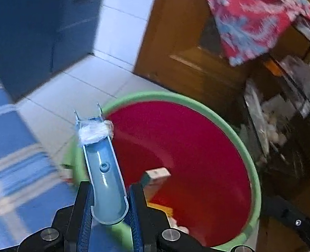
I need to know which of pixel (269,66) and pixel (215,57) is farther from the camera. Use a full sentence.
Between pixel (269,66) and pixel (215,57), the one lying at greater depth is pixel (215,57).

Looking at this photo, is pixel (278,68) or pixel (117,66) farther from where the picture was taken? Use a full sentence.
Out of pixel (278,68) and pixel (117,66), the one further from the camera is pixel (117,66).

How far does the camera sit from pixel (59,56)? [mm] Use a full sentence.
Pixel (59,56) appears at a camera distance of 1093 millimetres.

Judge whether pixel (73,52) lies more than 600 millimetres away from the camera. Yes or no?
Yes.

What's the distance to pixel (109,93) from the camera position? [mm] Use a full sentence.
Pixel (109,93) has a depth from the camera of 1215 millimetres.

